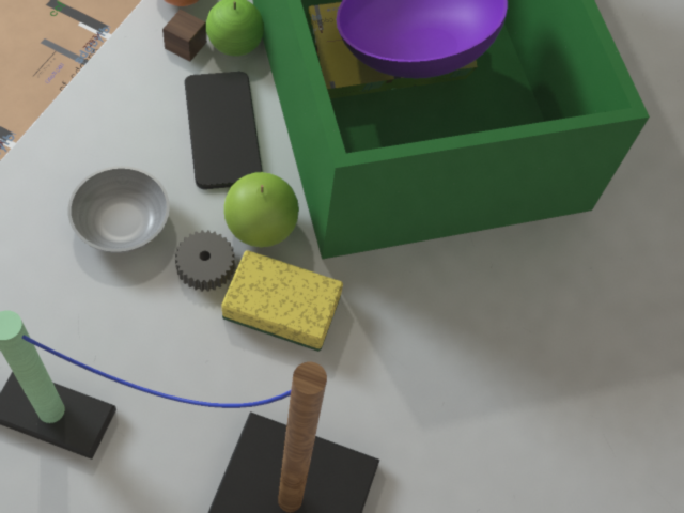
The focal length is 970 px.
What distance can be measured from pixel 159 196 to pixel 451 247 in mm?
304

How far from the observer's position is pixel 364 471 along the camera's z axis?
0.874m

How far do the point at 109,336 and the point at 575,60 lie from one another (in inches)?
21.34

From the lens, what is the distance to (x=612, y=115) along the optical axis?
89.2cm

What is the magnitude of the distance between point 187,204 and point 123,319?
0.464 feet

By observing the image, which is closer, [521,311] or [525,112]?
[521,311]

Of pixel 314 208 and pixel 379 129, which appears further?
pixel 379 129

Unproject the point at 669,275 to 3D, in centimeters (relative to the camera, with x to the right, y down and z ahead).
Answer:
(34.3, 2.0, 101.5)

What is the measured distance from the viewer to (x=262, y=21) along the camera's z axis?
107.6 cm

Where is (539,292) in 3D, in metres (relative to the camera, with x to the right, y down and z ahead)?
(0.202, 0.037, 0.992)

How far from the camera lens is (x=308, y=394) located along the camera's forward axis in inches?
23.09

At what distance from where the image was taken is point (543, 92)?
1082mm

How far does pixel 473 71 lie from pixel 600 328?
33.6cm

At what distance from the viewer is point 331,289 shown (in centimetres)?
94.0

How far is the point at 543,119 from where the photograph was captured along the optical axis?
1.093 m

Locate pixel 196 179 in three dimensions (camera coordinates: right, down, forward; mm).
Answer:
(-152, -81, 1011)

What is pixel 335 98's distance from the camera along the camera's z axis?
3.547 feet

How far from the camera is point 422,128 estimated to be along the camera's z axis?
1.072m

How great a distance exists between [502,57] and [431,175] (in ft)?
1.001

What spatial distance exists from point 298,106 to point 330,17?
0.472 feet
